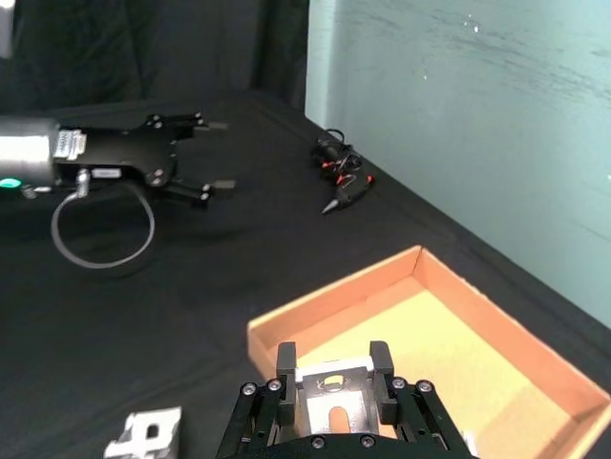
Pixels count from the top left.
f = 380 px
| lens-to-box located at (430,335) distance | 35 cm. |
| the bracket located at (333,394) compared to the surface at (543,267), nearer | The bracket located at (333,394). |
| line length the box located at (430,335) to the bracket located at (333,394) | 23 cm. |
